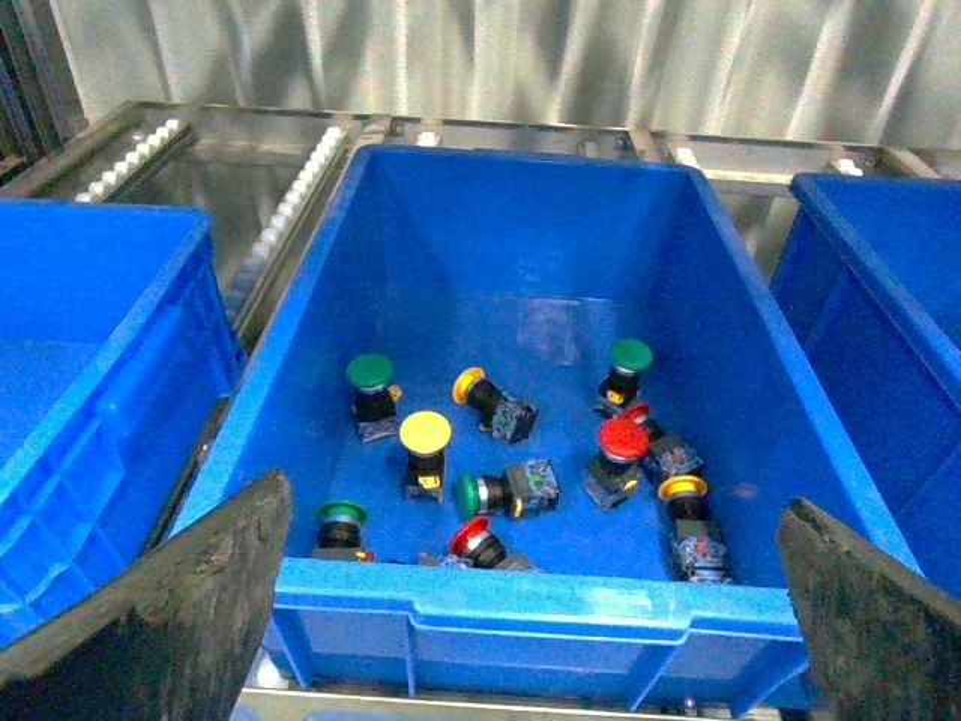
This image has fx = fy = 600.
**Question:** Tell me which way, left or right, the TCP should go for the yellow button at (425, 434).
a. left b. right
**Answer:** a

**Question:** Tell me which way, left or right, the TCP should go for the red button at (620, 437).
a. left b. right
**Answer:** b

**Question:** Tell me the distance from the camera to the yellow button at (425, 434).
a. 21.9cm b. 46.5cm
**Answer:** b

**Question:** what's the forward distance to the red button at (620, 437) from the fingertips along the gripper's pointing direction
a. 19.9cm b. 46.0cm c. 70.0cm d. 30.3cm
**Answer:** d

